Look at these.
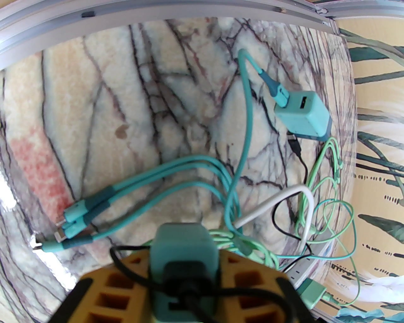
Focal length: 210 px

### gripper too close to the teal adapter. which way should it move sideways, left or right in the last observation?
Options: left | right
left

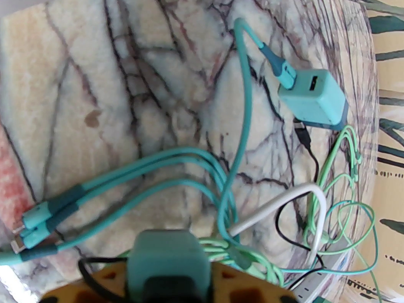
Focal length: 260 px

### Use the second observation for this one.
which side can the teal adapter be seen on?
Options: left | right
right

